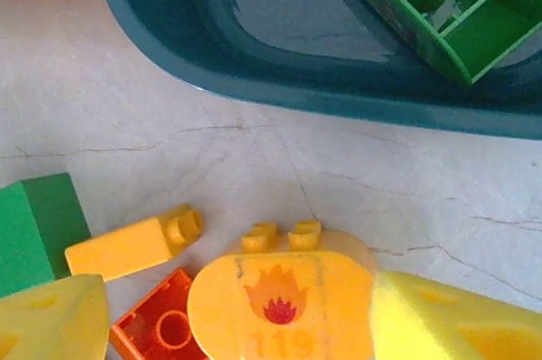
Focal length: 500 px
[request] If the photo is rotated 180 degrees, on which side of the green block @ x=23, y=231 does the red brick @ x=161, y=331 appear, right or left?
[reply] Left
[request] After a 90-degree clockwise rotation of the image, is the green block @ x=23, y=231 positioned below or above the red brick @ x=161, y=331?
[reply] Above
